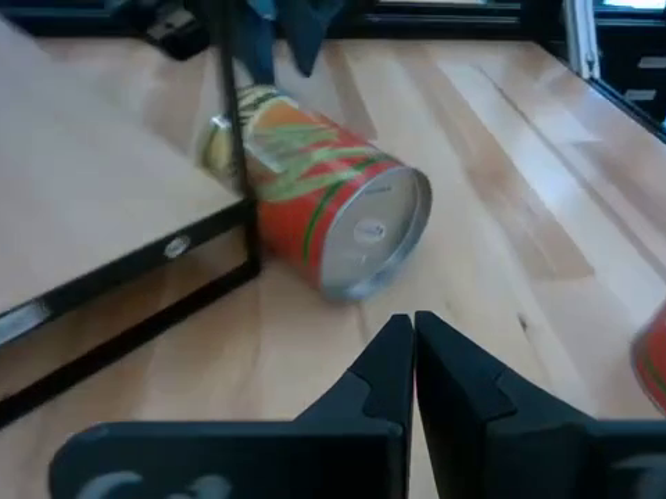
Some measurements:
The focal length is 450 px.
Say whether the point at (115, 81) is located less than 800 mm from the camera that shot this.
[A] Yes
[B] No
A
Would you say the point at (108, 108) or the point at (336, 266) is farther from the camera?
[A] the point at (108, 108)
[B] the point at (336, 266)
A
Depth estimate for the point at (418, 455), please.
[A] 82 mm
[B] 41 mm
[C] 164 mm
C
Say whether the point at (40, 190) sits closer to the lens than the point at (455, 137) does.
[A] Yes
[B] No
A
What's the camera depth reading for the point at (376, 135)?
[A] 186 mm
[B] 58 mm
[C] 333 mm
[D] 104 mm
C
